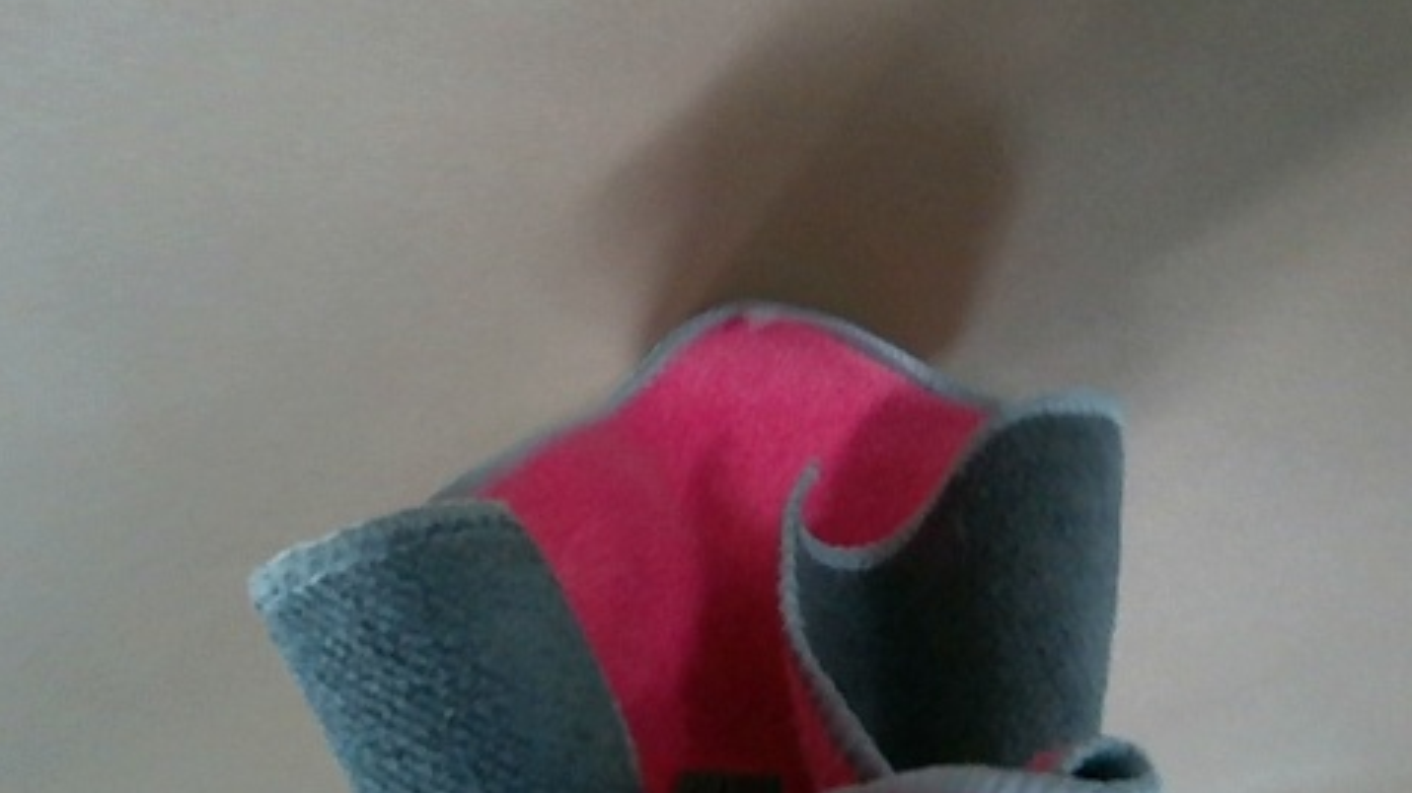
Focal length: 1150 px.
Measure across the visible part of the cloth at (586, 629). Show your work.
Actual size: about 12.7 cm
Edge pixels: (270, 628), (1111, 632)
Size in the image = sqrt((1111 - 270)^2 + (632 - 628)^2) = 841 px
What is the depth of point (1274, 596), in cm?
33.9
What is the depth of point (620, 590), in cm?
19.6
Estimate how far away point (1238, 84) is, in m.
0.235
